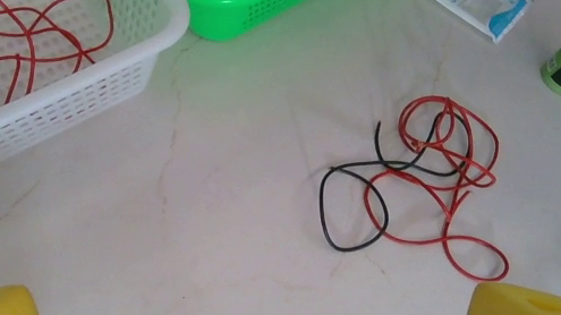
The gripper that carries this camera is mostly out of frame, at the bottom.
Relative to the jaws and in their own frame, the green basket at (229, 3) is 1 in to the left, 1 in up and 12 in forward.
